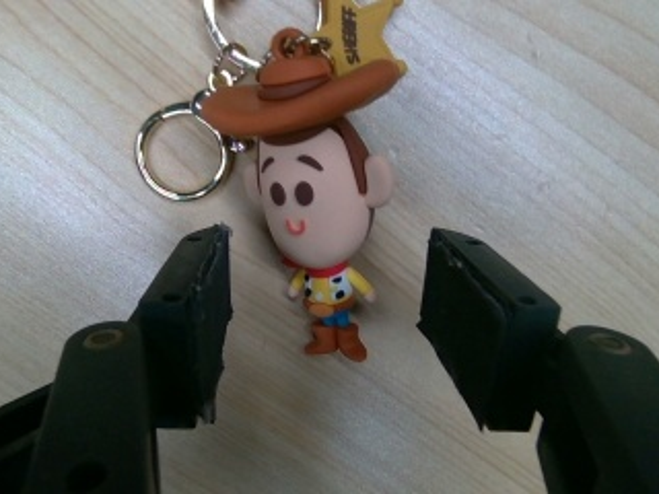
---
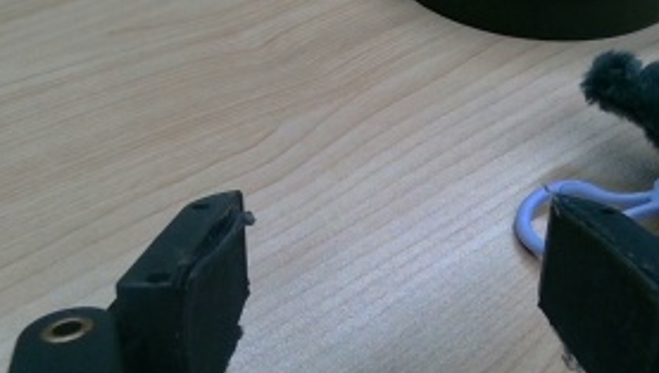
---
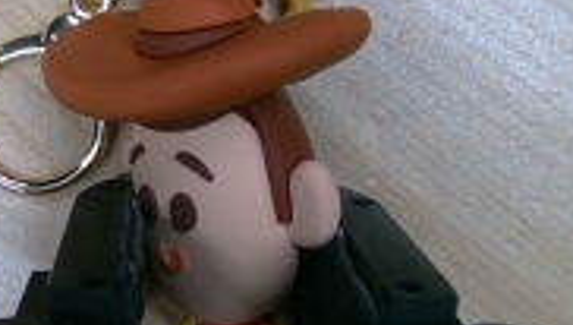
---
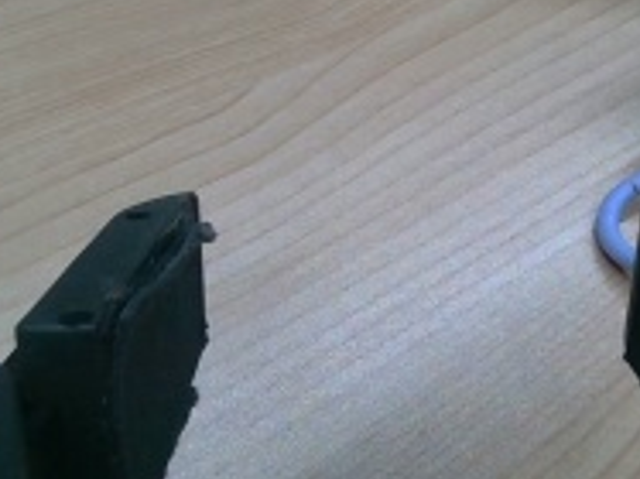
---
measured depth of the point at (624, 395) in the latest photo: 13.6 centimetres
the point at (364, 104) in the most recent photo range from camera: 18.1 centimetres
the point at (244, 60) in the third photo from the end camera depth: 21.4 centimetres
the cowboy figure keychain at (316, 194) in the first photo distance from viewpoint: 9.2 centimetres
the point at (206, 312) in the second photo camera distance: 7.7 centimetres
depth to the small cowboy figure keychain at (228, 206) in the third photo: 7.8 centimetres
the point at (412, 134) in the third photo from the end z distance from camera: 18.3 centimetres
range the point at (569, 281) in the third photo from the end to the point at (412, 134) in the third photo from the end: 10.4 centimetres
